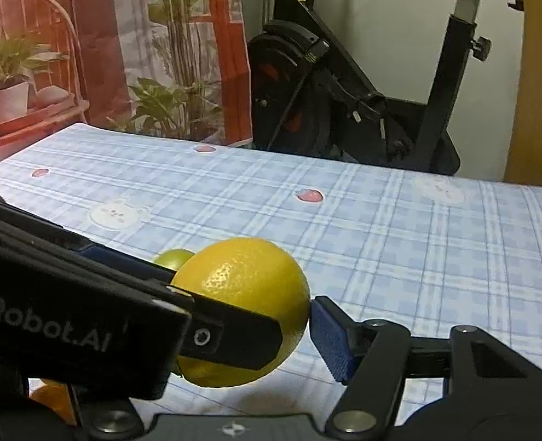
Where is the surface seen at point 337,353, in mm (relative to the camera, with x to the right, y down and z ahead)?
(19, 37, 109)

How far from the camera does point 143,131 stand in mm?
1090

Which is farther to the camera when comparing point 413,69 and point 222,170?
point 413,69

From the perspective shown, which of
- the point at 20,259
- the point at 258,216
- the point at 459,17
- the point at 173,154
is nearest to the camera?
the point at 20,259

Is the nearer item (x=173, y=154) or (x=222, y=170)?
(x=222, y=170)

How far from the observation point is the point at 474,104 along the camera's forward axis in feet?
3.572

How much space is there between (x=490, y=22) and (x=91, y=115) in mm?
1132

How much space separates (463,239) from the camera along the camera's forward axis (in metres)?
0.321

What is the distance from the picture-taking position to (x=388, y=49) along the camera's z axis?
1.237m

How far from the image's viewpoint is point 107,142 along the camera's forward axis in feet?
1.830

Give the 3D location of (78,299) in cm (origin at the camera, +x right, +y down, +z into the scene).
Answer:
(-3.6, 1.5, 7.0)

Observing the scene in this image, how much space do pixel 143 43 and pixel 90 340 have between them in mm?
1078

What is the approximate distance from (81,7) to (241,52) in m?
0.503

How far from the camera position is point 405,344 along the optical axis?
94 mm

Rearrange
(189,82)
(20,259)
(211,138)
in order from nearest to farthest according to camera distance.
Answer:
(20,259) < (189,82) < (211,138)

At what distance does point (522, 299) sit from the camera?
0.253m

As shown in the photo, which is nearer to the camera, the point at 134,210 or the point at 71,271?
the point at 71,271

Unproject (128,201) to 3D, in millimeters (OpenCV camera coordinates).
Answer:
(-147, -19, 405)

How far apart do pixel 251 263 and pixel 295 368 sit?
0.374 ft

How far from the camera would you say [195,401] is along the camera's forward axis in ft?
0.687

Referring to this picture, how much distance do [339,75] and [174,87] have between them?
468 millimetres

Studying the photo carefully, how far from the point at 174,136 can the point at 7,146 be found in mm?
478

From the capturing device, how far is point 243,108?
1.262 m
